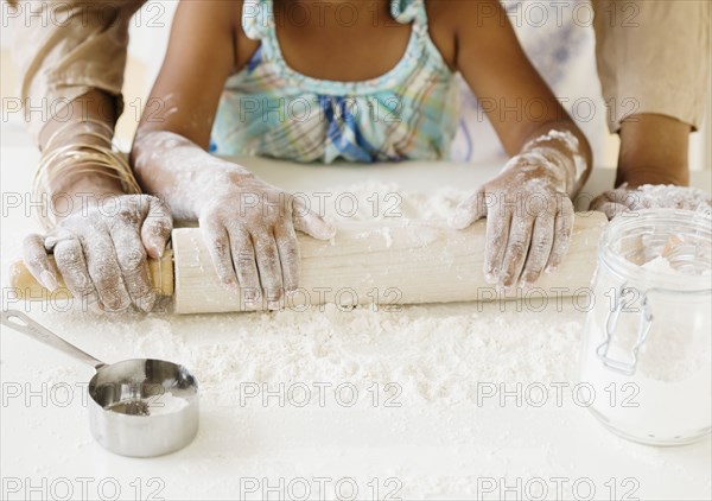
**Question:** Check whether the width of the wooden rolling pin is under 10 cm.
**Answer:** yes

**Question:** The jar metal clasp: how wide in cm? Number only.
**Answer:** 2.7

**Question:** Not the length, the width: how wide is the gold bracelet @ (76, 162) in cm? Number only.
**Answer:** 7.2

